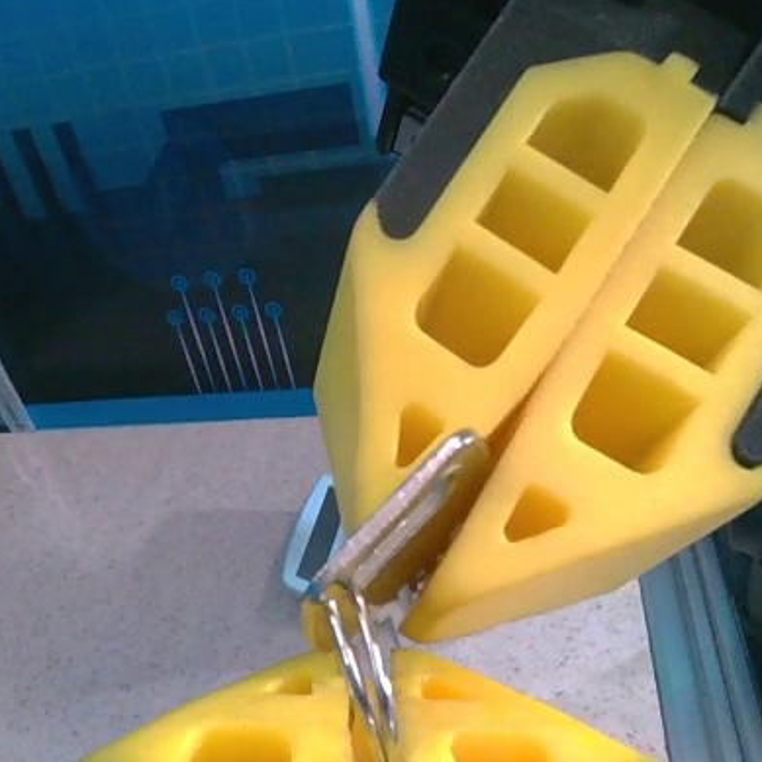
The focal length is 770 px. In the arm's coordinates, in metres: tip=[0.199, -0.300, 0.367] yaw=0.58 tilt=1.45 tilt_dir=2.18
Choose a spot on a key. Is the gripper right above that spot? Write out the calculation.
Key: pixel (422, 504)
Going straight down, the gripper lands at: (368, 696)
Error right in the picture ~ 0.011 m
Error up in the picture ~ -0.001 m
Picture right, in the arm's axes = (cos(yaw), sin(yaw)) = (cos(0.58), sin(0.58)) = (0.836, 0.548)
Picture up, in the arm's axes = (-sin(yaw), cos(yaw)) = (-0.548, 0.836)
Move = error right * picture right + error up * picture up = 0.011 * (0.836, 0.548) + (-0.001) * (-0.548, 0.836) = (0.010, 0.005) m
New position = tip + move = (0.199, -0.300) + (0.010, 0.005) = (0.209, -0.295) m
Length of the move = sqrt(0.010**2 + 0.005**2) = 0.011 m
Lined up (within 0.02 m)? 0.011 < 0.02, so yes
